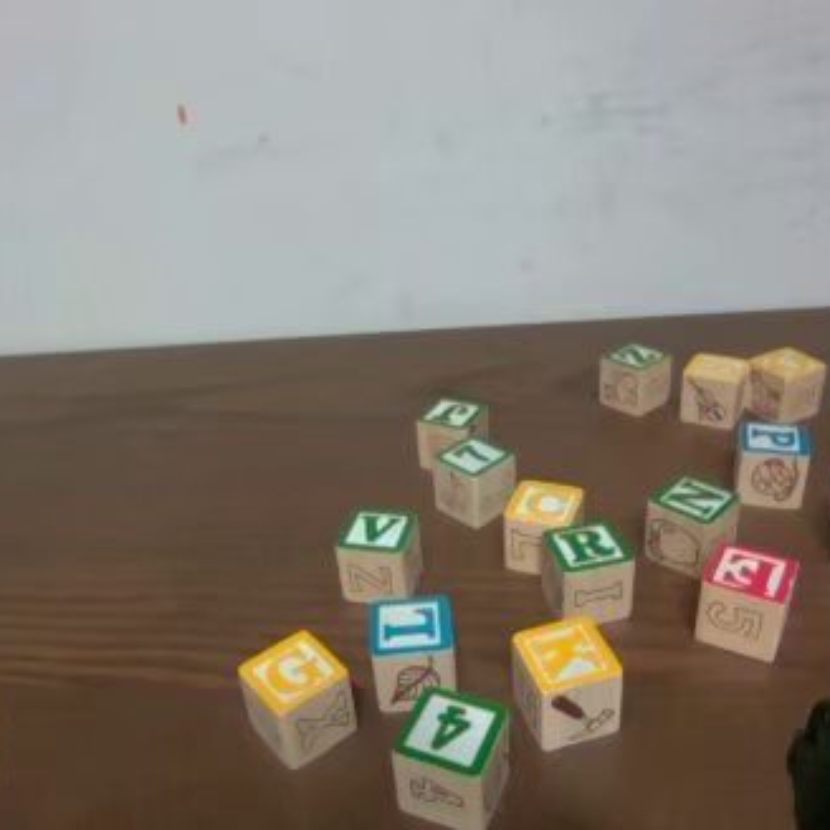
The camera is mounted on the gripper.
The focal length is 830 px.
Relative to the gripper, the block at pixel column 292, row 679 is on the left.
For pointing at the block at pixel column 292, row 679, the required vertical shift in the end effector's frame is down.
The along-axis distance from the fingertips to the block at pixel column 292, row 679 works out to 15 cm.
